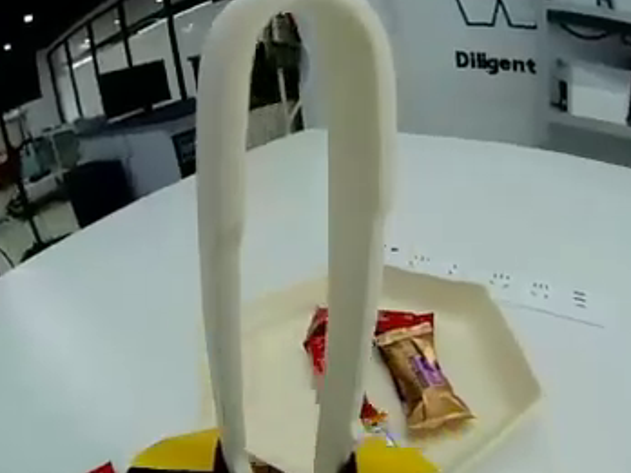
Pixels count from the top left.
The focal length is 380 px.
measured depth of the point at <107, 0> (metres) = 3.62
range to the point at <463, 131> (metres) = 2.35
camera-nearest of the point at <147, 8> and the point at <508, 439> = point at <508, 439>
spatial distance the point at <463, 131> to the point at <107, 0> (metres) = 4.38
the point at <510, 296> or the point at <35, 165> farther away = point at <35, 165>
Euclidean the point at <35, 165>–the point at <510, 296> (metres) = 5.17
